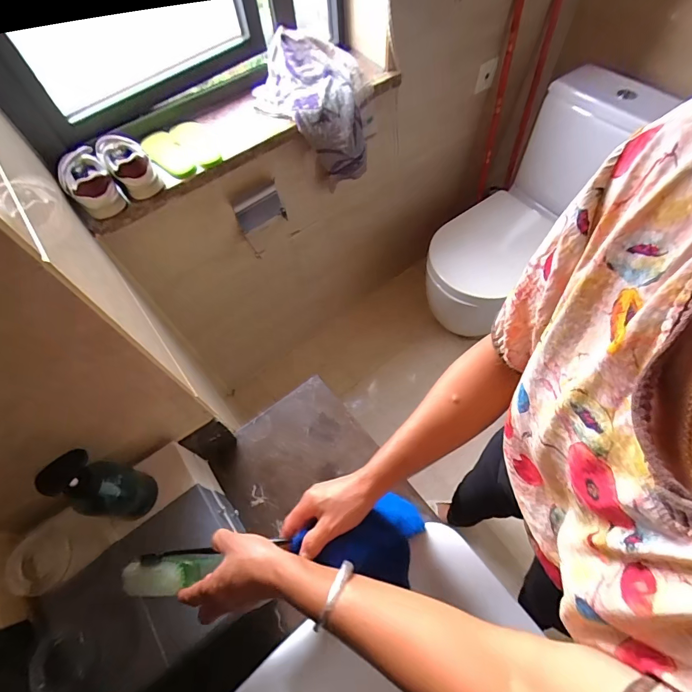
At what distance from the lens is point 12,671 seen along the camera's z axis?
37.8cm

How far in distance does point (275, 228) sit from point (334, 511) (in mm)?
856

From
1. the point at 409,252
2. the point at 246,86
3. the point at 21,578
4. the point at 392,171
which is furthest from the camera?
the point at 409,252

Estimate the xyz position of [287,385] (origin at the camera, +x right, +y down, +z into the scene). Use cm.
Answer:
(-25.2, 17.2, 161.7)

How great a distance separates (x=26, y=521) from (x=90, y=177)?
0.589 meters

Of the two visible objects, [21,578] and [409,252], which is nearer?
[21,578]

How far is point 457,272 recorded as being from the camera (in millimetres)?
1555

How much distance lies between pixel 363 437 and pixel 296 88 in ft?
2.608

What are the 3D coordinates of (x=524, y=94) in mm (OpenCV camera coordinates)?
(652, -917, 1366)

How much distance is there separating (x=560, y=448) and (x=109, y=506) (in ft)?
1.682

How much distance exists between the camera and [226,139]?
96.7 cm

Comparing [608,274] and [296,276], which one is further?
[296,276]

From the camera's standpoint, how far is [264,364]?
152.3 cm

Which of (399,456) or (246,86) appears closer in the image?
(399,456)

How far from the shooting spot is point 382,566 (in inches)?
18.21

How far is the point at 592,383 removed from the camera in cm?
24.8

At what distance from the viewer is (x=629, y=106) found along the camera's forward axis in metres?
1.062

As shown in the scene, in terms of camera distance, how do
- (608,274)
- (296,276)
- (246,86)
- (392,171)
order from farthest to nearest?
(296,276) > (392,171) > (246,86) > (608,274)

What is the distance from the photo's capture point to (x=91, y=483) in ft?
1.466

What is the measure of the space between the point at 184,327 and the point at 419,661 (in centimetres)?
107.1

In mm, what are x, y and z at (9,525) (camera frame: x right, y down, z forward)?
(-484, 259, 539)

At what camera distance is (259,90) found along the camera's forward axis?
0.886 meters

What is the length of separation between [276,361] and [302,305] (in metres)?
0.269
